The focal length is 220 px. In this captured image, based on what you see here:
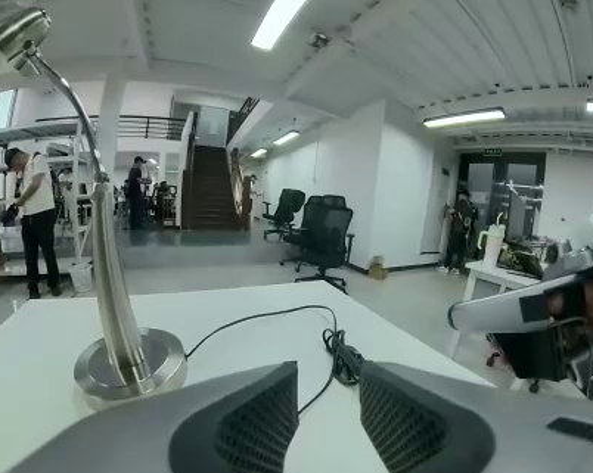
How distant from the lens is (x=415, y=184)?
352.0 centimetres

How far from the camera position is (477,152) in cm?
367.9

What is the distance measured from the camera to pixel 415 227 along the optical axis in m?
3.691

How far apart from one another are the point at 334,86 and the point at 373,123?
824mm

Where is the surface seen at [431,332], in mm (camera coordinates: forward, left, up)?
(1759, -1272, -908)

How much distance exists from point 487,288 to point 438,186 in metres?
2.165

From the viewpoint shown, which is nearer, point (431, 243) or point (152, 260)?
point (152, 260)

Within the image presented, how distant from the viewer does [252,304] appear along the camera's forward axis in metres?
0.486

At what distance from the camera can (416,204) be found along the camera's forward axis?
3.621m

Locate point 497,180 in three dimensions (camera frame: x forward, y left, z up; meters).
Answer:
(3.351, -3.937, 1.224)

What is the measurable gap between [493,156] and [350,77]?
10.957 ft

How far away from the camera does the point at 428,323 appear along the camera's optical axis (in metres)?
1.920

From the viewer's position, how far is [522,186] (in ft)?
9.543

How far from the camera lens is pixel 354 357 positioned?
0.866ft

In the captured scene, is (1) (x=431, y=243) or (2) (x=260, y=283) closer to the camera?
(2) (x=260, y=283)

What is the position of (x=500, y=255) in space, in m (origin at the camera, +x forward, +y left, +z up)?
(1.192, -1.439, -0.109)

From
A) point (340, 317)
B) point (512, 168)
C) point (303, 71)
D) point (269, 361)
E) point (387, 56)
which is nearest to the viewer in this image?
point (269, 361)

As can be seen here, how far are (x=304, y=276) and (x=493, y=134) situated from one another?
168.75 inches

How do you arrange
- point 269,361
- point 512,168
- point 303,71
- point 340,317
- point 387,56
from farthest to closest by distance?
1. point 512,168
2. point 303,71
3. point 387,56
4. point 340,317
5. point 269,361

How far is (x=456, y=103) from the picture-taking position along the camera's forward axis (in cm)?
253.6

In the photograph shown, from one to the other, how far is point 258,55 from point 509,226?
321.2 cm

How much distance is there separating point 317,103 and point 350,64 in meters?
1.119

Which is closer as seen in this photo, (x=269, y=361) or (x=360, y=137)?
(x=269, y=361)
